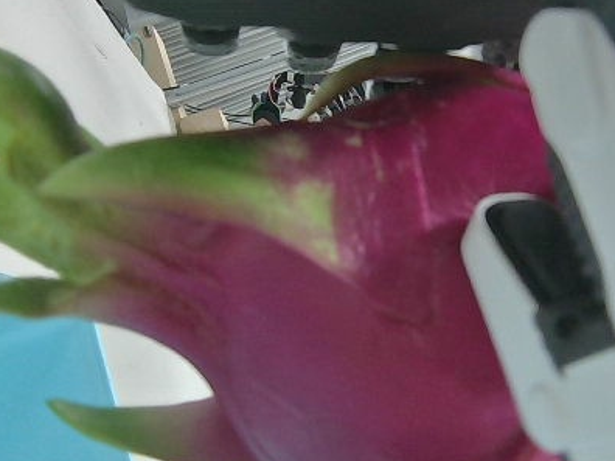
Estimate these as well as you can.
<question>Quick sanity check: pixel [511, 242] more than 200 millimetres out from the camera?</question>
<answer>nope</answer>
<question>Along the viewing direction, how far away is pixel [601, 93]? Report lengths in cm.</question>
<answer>7.5 centimetres</answer>
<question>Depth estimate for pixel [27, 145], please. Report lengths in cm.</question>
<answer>13.3 centimetres</answer>
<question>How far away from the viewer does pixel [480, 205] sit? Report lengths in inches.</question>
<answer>4.0 inches</answer>
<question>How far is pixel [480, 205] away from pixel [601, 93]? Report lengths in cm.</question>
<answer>3.0 centimetres</answer>
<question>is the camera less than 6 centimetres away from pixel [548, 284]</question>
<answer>nope</answer>
